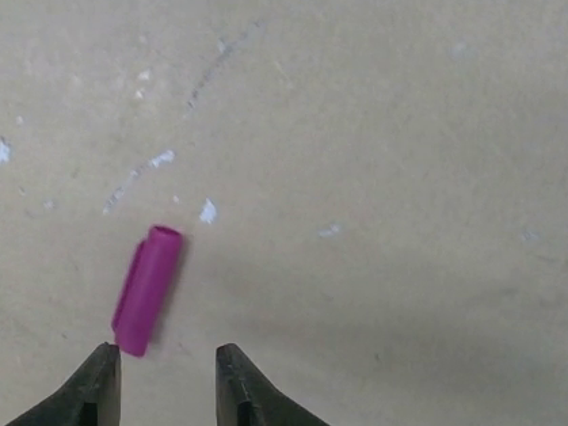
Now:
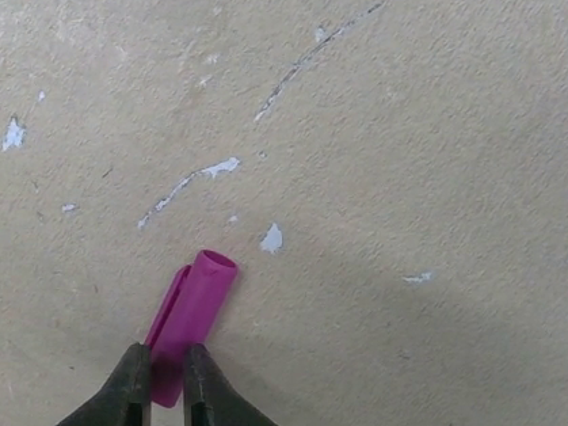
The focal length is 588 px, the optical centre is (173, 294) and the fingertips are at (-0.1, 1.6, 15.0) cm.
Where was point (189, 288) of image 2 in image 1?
[146, 259]
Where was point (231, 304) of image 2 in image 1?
[181, 269]
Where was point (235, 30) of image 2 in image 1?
[158, 51]
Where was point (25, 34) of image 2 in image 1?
[2, 74]
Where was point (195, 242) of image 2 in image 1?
[148, 220]
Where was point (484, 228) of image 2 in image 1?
[375, 184]
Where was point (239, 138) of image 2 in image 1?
[172, 134]
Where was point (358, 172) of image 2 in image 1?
[267, 150]
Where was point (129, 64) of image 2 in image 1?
[82, 87]
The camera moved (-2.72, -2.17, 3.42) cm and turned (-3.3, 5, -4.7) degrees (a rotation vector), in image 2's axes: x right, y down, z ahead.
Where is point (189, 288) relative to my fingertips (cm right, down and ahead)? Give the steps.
Same point in image 1: (146, 259)
Lens distortion: small
Without the rotation = (146, 259) rotated by (3.3, -5, 4.7) degrees = (98, 220)
Parallax in x = 98 - 189 = -91 px
Pixels from centre = 98 - 173 = -75 px
Depth = (focal length × move right - pixels from centre × move ahead) / parallax = (588 × (-2.72) - (-75) × 3.42) / (-91) = (-1599.36 - (-256.5)) / (-91) = -1342.86 / (-91) = 14.8 cm
Right of the camera = (x - centre x) × depth / focal length = (189 - 173) × 14.8 / 588 = 0.4 cm
Down from the camera = (y - centre y) × depth / focal length = (288 - 294) × 14.8 / 588 = -0.2 cm
Offset = (right, down, depth) - fingertips = (0.4, -0.2, 14.8) - (-0.1, 1.6, 15.0) = (0.5, -1.8, -0.2) cm
Between the fingers? maybe
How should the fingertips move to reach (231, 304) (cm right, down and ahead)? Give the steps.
Same point in image 1: (181, 269)
Lens distortion: small
Without the rotation = (181, 269) rotated by (3.3, -5, 4.7) degrees = (133, 233)
Parallax in x = 133 - 231 = -98 px
Pixels from centre = 133 - 173 = -40 px
Depth = (focal length × move right - pixels from centre × move ahead) / parallax = (588 × (-2.72) - (-40) × 3.42) / (-98) = (-1599.36 - (-136.8)) / (-98) = -1462.56 / (-98) = 14.9 cm
Right of the camera = (x - centre x) × depth / focal length = (231 - 173) × 14.9 / 588 = 1.5 cm
Down from the camera = (y - centre y) × depth / focal length = (304 - 294) × 14.9 / 588 = 0.3 cm
Offset = (right, down, depth) - fingertips = (1.5, 0.3, 14.9) - (-0.1, 1.6, 15.0) = (1.6, -1.3, -0.1) cm
Between the fingers? maybe
